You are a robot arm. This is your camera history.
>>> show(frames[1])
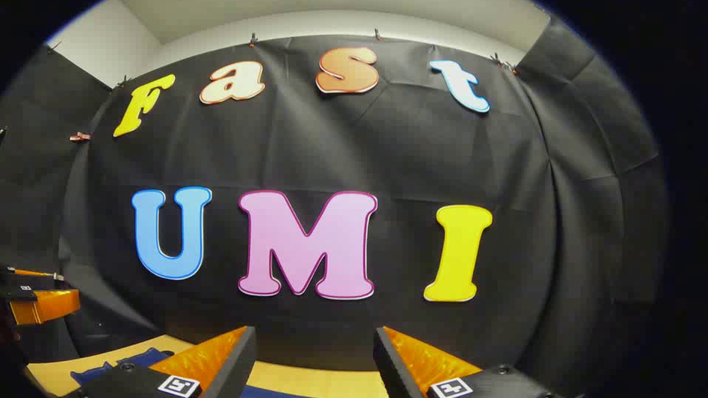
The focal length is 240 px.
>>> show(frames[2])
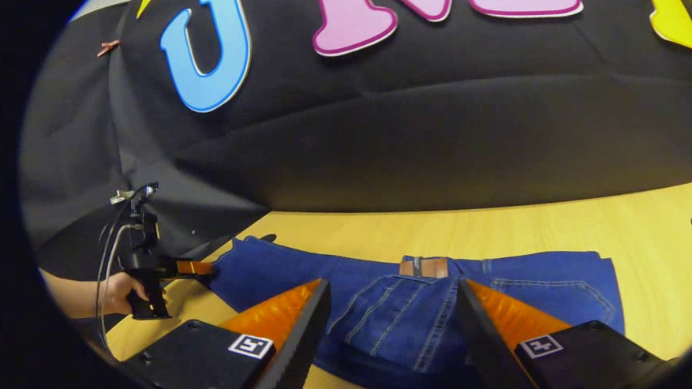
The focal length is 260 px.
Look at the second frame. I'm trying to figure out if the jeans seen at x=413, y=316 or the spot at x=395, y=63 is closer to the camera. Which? jeans seen at x=413, y=316
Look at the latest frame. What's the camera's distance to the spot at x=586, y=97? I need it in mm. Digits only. 193
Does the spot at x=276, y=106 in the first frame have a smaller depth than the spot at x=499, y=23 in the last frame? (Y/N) N
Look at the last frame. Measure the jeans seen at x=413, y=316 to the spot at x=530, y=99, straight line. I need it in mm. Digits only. 322
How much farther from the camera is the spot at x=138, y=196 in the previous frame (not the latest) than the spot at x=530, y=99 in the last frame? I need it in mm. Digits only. 267
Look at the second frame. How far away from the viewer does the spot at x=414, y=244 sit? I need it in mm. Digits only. 393
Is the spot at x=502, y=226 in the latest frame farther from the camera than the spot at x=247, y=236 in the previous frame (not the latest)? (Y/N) N
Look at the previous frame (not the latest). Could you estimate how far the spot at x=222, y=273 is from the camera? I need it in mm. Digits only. 514
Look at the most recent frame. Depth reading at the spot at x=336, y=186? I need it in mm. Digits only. 500
